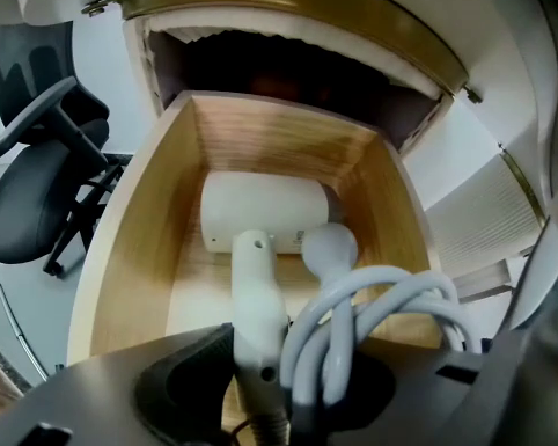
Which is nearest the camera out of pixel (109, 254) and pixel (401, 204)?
Pixel (109, 254).

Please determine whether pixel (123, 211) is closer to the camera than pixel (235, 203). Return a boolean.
True

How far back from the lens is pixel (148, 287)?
About 9.9 centimeters.

